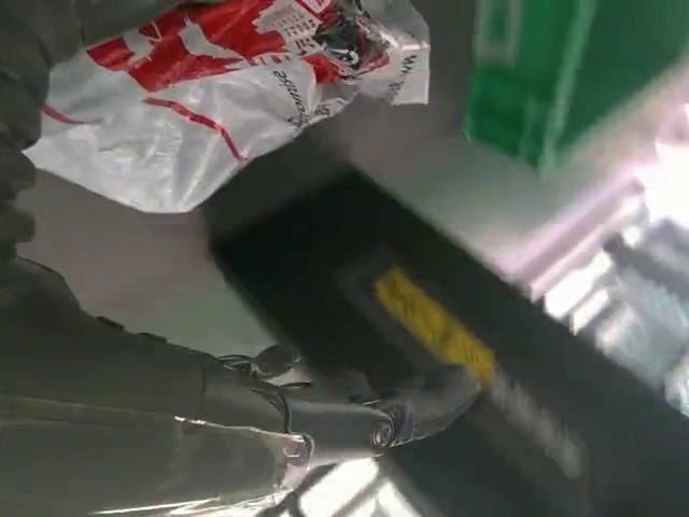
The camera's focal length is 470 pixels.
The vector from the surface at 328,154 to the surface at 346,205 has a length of 5cm.
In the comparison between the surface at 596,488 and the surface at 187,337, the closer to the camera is the surface at 596,488.
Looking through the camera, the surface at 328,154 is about 39cm away.
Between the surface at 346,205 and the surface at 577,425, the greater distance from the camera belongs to the surface at 346,205.
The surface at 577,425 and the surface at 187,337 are 33cm apart.
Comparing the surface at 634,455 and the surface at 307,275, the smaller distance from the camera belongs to the surface at 634,455.
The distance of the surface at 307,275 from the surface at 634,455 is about 22cm.
